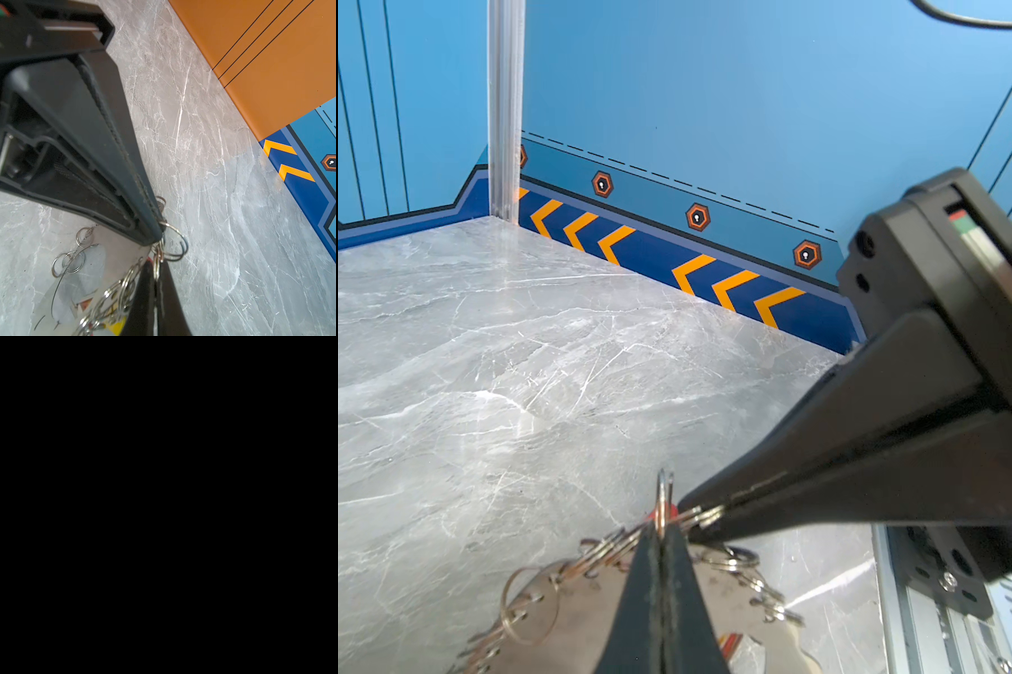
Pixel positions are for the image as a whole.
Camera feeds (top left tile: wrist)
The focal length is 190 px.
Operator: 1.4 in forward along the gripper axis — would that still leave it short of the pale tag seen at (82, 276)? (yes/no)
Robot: Yes
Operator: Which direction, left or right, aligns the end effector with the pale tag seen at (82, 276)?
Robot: Left
